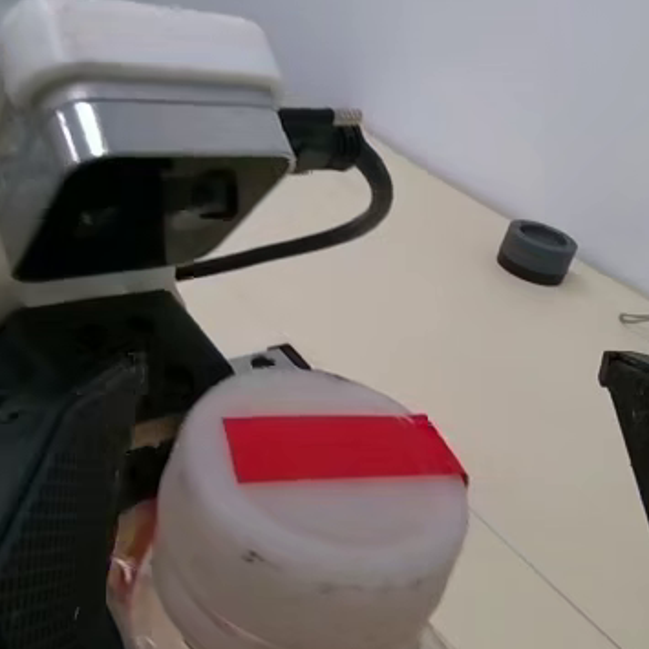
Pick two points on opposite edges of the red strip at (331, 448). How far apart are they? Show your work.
Actual span ~ 3.3 cm
Edge pixels: (230, 447), (450, 450)
Span in pixels = sqrt((450 - 230)**2 + (450 - 447)**2) = 220 px
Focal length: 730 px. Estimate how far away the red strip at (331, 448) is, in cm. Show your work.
Depth = focal length * actual span / span in pixels = 730 * 3.3 / 220 = 10.9 cm
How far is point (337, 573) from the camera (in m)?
0.089
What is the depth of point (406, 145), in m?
0.877
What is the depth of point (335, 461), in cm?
10.2
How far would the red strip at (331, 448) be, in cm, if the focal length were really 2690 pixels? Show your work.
Depth = focal length * actual span / span in pixels = 2690 * 3.3 / 220 = 40.4 cm
